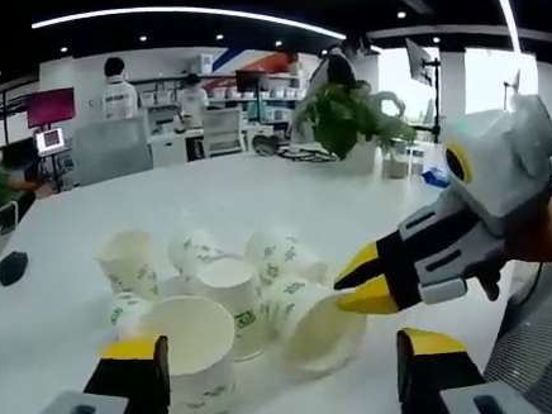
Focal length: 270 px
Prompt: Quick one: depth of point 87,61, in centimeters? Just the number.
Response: 343.2

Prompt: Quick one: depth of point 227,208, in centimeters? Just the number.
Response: 59.4

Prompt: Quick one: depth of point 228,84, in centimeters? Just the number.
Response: 543.4

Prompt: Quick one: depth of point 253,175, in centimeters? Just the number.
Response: 87.0

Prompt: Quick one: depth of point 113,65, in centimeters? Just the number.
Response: 181.4

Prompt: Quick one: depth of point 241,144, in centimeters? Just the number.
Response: 321.7

